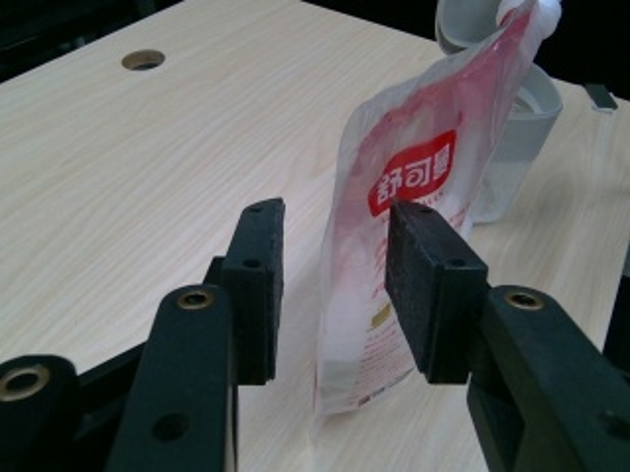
Work out which of the surface at [430, 292] and the grey tub near [526, 118] is closer to the camera. Answer in a sentence.
The surface at [430, 292] is nearer the lens.
From the camera's viewpoint, is the pouch near [408, 193] closer in than the surface at [518, 360]?
no
Checking: how far is the surface at [52, 185] from my camera right now? Tell me briefly.
Looks like 0.352 m.
whats closer to the camera the surface at [625, 280] or the surface at [404, 231]
Tell me briefly.
The surface at [404, 231], I think.
What depth does the camera see the surface at [69, 329] at? Tell me briefly.
Looks like 0.269 m.
How far is the surface at [65, 134] from me, looking through this camera? Tell me briefly.
Roughly 0.397 m from the viewpoint.
What's the 3D distance the surface at [518, 360] to the pouch near [408, 193]? Tell me briefly.
0.057 m or so.
